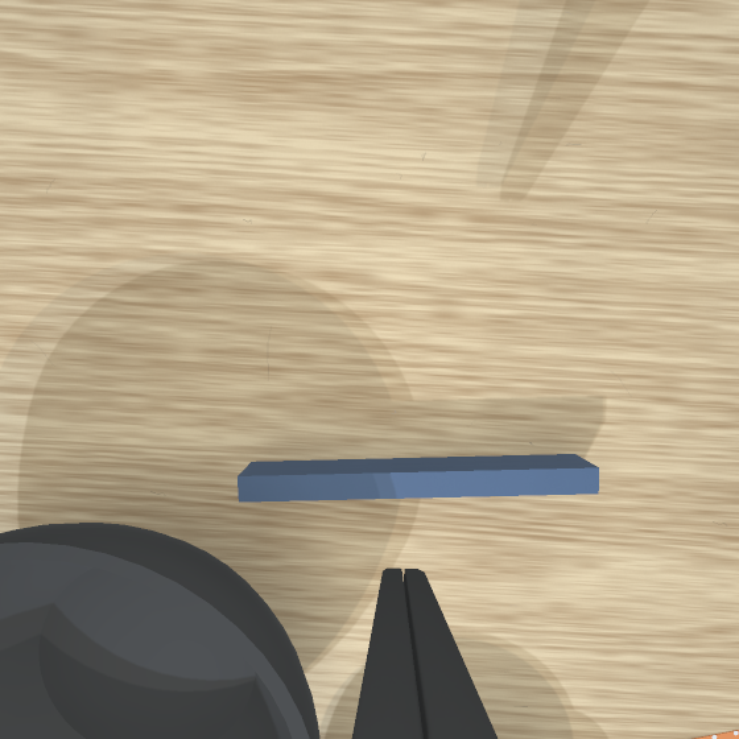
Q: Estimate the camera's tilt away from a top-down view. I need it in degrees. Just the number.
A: 5
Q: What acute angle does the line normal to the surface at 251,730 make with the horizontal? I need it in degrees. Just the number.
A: 49
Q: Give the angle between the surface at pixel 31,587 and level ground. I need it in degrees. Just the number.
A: 44
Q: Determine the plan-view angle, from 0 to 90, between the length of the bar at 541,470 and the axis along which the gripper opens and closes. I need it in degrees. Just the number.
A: 4
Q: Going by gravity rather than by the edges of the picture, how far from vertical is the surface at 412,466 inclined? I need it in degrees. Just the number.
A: 1
